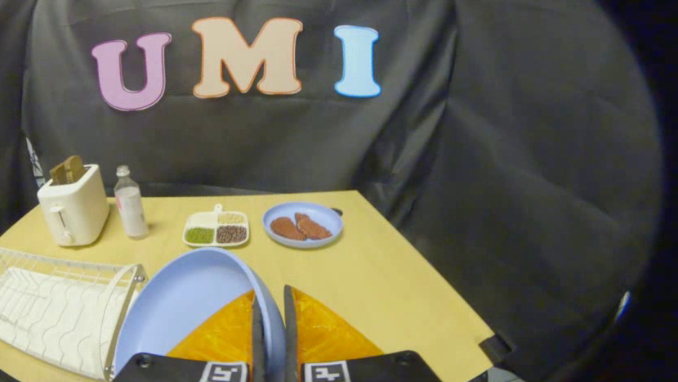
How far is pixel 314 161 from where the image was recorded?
898mm

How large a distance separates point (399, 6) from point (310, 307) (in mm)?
1127

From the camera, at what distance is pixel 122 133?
2.151ft

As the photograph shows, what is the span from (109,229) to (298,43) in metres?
0.857

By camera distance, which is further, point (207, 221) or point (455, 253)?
point (455, 253)

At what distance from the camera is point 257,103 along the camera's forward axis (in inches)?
30.68

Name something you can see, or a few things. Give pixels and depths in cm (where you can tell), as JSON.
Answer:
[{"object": "light blue plate", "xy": [187, 302]}, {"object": "small bottle", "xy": [130, 202], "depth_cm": 44.9}, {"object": "dish rack", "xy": [44, 306]}, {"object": "white toaster", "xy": [74, 209], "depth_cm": 36.4}]

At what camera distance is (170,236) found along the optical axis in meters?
0.528

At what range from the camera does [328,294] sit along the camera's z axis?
462 millimetres

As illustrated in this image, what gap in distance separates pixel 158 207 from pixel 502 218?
109.6 centimetres

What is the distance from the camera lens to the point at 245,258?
516mm

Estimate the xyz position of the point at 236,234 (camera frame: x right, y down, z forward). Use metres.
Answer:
(-0.230, 0.115, 0.570)

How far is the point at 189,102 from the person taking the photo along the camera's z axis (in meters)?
0.705

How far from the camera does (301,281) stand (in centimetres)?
48.4

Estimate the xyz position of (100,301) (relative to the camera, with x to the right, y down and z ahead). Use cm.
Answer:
(-39.9, 23.6, 28.9)

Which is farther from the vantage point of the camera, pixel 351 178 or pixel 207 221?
pixel 351 178

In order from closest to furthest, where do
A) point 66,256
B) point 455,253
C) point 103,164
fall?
point 66,256 → point 103,164 → point 455,253

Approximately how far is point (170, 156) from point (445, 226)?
42.25 inches
